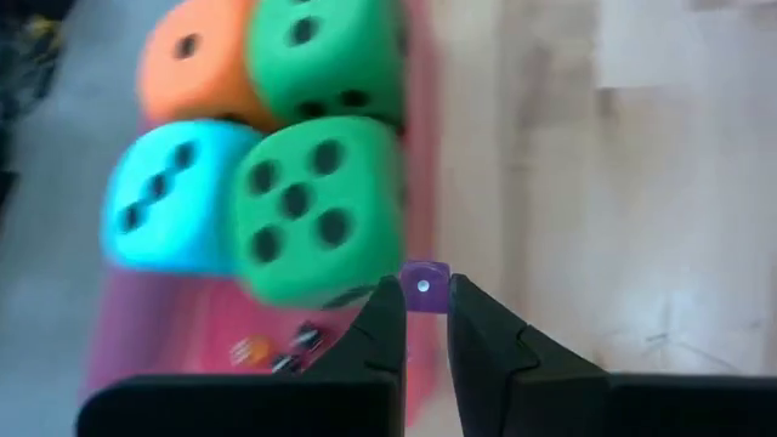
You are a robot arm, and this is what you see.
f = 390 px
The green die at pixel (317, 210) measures 77 millimetres across.
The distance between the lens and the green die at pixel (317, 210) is 166 millimetres.
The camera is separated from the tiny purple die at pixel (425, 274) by 102 millimetres.
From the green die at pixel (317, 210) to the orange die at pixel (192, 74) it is 126 millimetres.
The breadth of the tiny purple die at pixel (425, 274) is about 12 millimetres.
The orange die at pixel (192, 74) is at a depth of 220 millimetres.
